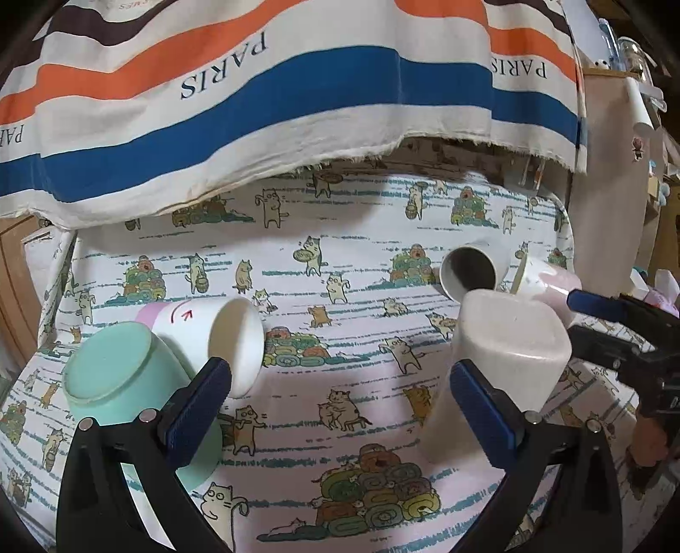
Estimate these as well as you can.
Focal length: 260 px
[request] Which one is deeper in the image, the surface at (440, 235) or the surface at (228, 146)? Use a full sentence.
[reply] Of the surface at (228, 146) and the surface at (440, 235), the one with the larger depth is the surface at (440, 235).
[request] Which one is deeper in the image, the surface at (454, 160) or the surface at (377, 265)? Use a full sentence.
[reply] Of the surface at (377, 265) and the surface at (454, 160), the one with the larger depth is the surface at (454, 160).
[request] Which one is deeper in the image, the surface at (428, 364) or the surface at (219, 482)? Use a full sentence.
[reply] Of the surface at (219, 482) and the surface at (428, 364), the one with the larger depth is the surface at (428, 364).
